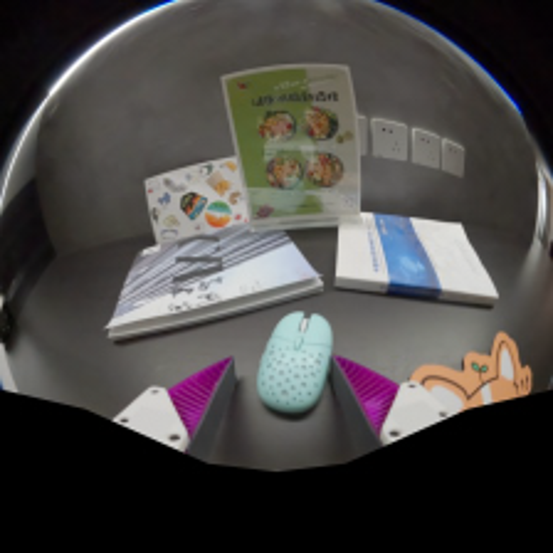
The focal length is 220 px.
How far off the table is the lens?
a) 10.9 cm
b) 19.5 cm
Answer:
b) 19.5 cm
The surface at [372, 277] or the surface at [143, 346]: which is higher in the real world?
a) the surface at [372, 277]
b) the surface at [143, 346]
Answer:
a) the surface at [372, 277]
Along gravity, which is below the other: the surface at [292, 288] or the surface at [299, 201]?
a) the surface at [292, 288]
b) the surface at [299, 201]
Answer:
a) the surface at [292, 288]
